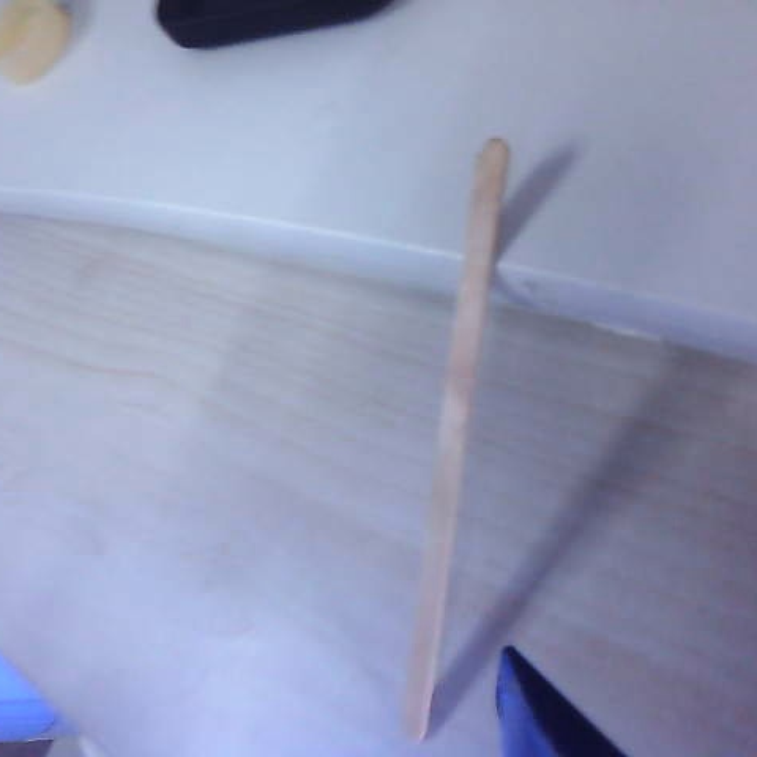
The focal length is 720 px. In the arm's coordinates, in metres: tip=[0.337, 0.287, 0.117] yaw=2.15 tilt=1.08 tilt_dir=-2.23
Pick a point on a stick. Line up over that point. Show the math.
Stick: at (492, 161)
Where the gripper would land: (475, 685)
Gap right in the image ≈ 0.034 m
Gap up in the image ≈ 0.095 m
Image right, in the arm's axes = (cos(yaw), sin(yaw)) = (cos(2.15), sin(2.15)) = (-0.547, 0.837)
Image up, in the arm's axes = (-sin(yaw), cos(yaw)) = (-0.837, -0.547)
Move = gap right × image right + gap up × image up = 0.034 × (-0.547, 0.837) + 0.095 × (-0.837, -0.547) = (-0.098, -0.024) m
Goal = tip + move = (0.337, 0.287) + (-0.098, -0.024) = (0.239, 0.263) m
Length of the move = √((-0.098)² + (-0.024)²) = 0.101 m
Already lined up (within 0.02 m)? 0.101 ≥ 0.02, so no
